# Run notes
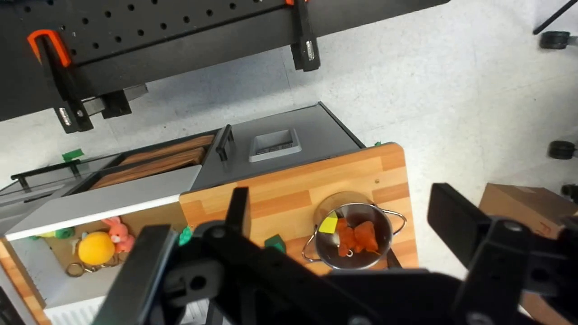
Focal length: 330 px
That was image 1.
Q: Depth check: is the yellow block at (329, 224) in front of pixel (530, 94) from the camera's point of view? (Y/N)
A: Y
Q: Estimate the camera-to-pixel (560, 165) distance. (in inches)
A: about 44.4 inches
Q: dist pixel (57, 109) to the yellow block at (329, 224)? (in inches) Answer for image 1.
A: about 16.2 inches
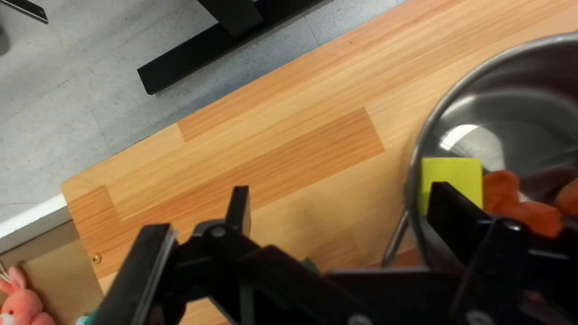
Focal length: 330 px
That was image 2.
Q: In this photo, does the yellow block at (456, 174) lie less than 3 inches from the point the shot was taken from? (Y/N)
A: N
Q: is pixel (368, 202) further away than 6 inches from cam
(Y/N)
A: Y
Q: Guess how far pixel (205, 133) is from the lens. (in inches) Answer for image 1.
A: about 41.8 inches
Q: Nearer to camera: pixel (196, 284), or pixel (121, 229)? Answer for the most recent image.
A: pixel (196, 284)
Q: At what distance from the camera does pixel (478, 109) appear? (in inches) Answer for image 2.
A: about 7.6 inches
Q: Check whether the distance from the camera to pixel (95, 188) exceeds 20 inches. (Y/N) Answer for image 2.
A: N
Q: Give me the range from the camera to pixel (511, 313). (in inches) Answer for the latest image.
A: about 2.8 inches
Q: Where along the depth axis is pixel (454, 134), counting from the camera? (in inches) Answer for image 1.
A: about 42.9 inches
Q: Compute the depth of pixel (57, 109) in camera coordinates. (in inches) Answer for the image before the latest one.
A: about 14.1 inches
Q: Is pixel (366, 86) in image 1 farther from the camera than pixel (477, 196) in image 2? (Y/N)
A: Y
